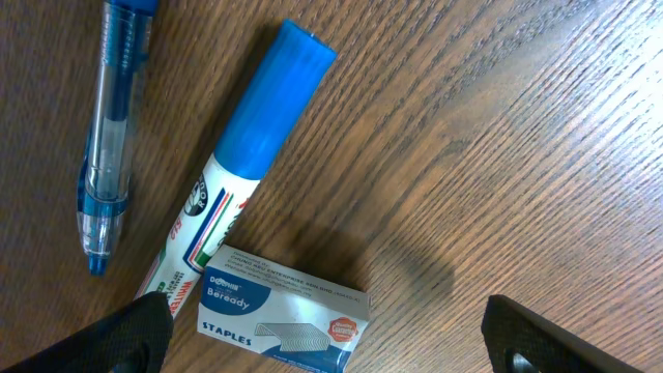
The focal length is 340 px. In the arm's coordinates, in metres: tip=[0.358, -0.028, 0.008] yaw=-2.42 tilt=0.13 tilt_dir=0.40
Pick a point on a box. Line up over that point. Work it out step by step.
Box: pixel (272, 310)
Spot straight below the gripper: (330, 292)
Gap right in the picture ~ -0.017 m
Gap up in the picture ~ -0.006 m
Picture right, in the arm's axes = (cos(yaw), sin(yaw)) = (cos(-2.42), sin(-2.42)) = (-0.751, -0.661)
Picture up, in the arm's axes = (-sin(yaw), cos(yaw)) = (0.661, -0.751)
Move = gap right * picture right + gap up * picture up = -0.017 * (-0.751, -0.661) + (-0.006) * (0.661, -0.751) = (0.009, 0.016) m
New position = tip + move = (0.358, -0.028) + (0.009, 0.016) = (0.367, -0.012) m
Length of the move = sqrt(0.009**2 + 0.016**2) = 0.018 m
Already lined up (within 0.02 m)? 0.018 < 0.02, so yes
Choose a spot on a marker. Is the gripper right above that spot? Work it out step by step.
Marker: pixel (295, 63)
Spot straight below the gripper: (330, 292)
Gap right in the picture ~ -0.008 m
Gap up in the picture ~ 0.065 m
Picture right, in the arm's axes = (cos(yaw), sin(yaw)) = (cos(-2.42), sin(-2.42)) = (-0.751, -0.661)
Picture up, in the arm's axes = (-sin(yaw), cos(yaw)) = (0.661, -0.751)
Move = gap right * picture right + gap up * picture up = -0.008 * (-0.751, -0.661) + 0.065 * (0.661, -0.751) = (0.049, -0.044) m
New position = tip + move = (0.358, -0.028) + (0.049, -0.044) = (0.407, -0.072) m
Length of the move = sqrt(0.049**2 + (-0.044)**2) = 0.066 m
Lined up (within 0.02 m)? 0.066 >= 0.02, so no
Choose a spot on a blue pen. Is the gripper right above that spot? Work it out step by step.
Blue pen: pixel (102, 190)
Spot straight below the gripper: (330, 292)
Gap right in the picture ~ -0.071 m
Gap up in the picture ~ 0.028 m
Picture right, in the arm's axes = (cos(yaw), sin(yaw)) = (cos(-2.42), sin(-2.42)) = (-0.751, -0.661)
Picture up, in the arm's axes = (-sin(yaw), cos(yaw)) = (0.661, -0.751)
Move = gap right * picture right + gap up * picture up = -0.071 * (-0.751, -0.661) + 0.028 * (0.661, -0.751) = (0.072, 0.026) m
New position = tip + move = (0.358, -0.028) + (0.072, 0.026) = (0.430, -0.002) m
Length of the move = sqrt(0.072**2 + 0.026**2) = 0.077 m
Lined up (within 0.02 m)? 0.077 >= 0.02, so no
